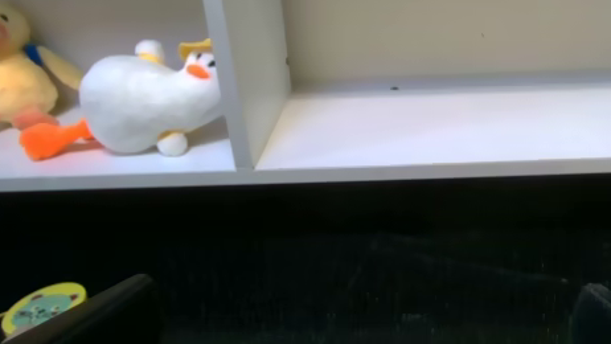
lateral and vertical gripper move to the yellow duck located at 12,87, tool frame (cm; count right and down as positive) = -32.2, 5.6
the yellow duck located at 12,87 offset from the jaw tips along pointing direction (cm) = 28.6
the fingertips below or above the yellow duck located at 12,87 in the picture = below
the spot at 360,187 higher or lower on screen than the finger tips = higher
